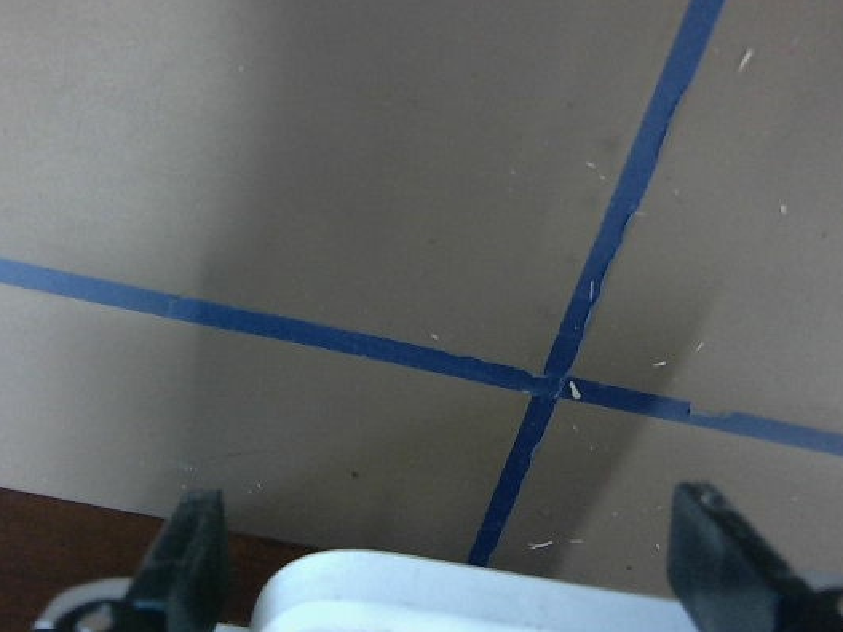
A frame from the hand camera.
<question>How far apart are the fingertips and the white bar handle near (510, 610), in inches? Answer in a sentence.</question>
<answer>The straight-line distance between the gripper tips and the white bar handle near (510, 610) is 1.3 inches.</answer>
